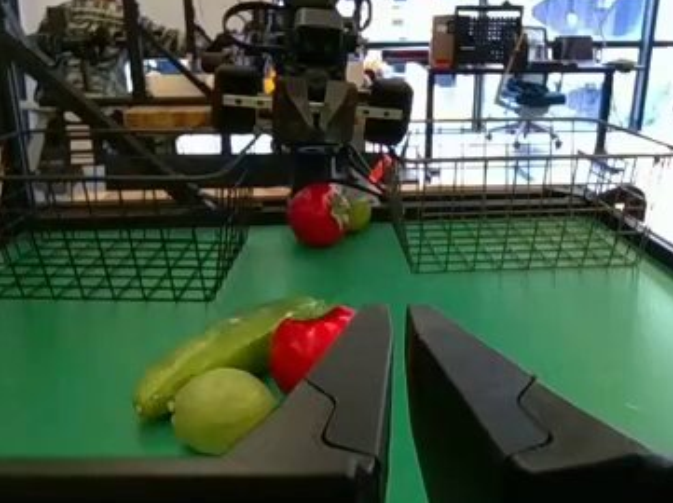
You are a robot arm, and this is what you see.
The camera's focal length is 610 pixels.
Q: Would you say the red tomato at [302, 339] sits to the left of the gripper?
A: yes
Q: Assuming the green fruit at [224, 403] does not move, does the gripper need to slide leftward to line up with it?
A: yes
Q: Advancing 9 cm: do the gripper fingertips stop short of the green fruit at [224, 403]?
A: yes
